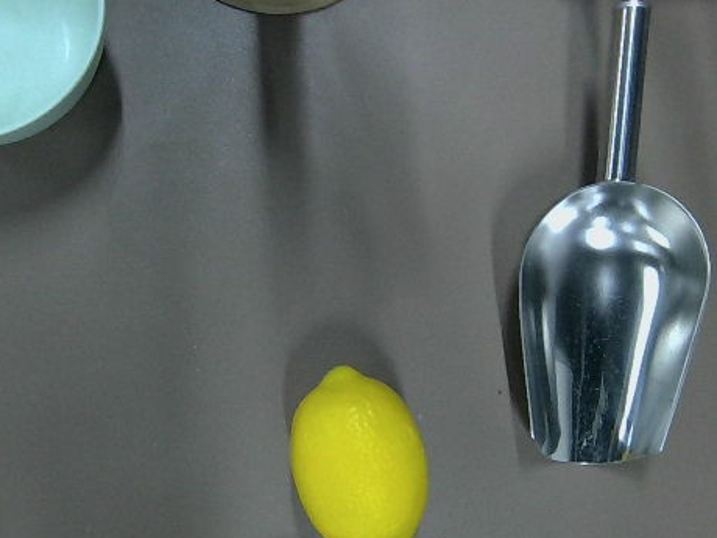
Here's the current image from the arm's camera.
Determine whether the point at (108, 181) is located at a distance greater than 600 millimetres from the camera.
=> No.
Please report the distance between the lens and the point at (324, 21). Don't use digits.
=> Four hundred fifteen millimetres.
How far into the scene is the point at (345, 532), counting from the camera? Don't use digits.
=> Three hundred twenty-four millimetres.
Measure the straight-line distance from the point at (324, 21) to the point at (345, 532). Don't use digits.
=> Two hundred seventy-seven millimetres.
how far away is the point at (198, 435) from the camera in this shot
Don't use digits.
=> Three hundred seventy-three millimetres.
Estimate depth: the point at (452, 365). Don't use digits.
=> Three hundred ninety-five millimetres.
